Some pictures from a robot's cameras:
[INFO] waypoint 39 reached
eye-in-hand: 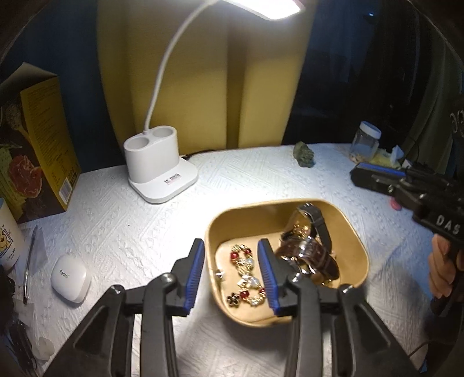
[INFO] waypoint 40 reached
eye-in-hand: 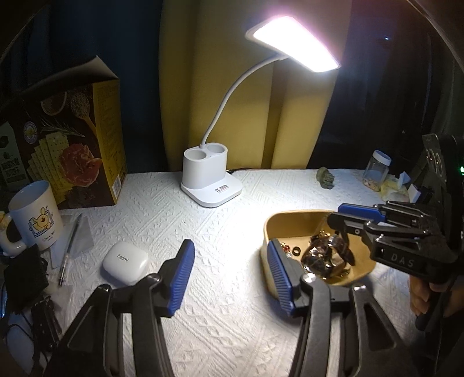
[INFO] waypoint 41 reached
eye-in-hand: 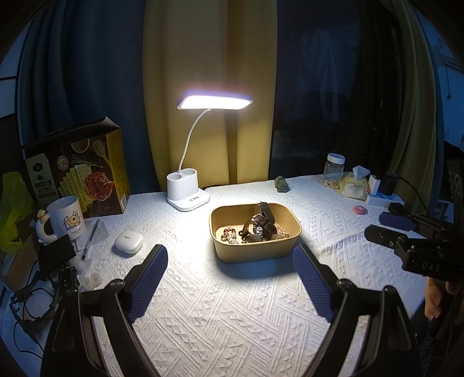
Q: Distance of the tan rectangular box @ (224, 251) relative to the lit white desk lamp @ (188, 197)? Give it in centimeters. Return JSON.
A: {"result_cm": 24}
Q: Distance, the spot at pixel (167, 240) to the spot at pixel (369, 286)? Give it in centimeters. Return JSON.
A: {"result_cm": 42}
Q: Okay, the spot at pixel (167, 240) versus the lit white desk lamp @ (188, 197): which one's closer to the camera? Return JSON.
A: {"result": "spot at pixel (167, 240)"}
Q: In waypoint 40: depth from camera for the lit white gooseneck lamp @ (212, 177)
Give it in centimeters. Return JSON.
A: {"result_cm": 33}
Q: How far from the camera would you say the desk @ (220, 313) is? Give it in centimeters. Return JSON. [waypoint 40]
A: {"result_cm": 17}
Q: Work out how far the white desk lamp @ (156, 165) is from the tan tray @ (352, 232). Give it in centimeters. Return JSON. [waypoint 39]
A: {"result_cm": 28}
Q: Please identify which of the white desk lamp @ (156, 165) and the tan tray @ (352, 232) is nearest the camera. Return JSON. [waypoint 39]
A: {"result": "tan tray"}
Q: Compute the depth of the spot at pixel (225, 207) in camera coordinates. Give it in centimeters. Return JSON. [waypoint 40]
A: {"result_cm": 31}
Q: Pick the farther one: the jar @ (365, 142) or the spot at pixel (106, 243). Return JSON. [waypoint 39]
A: {"result": "jar @ (365, 142)"}
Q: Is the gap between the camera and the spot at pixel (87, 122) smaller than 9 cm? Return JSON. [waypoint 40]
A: {"result": false}
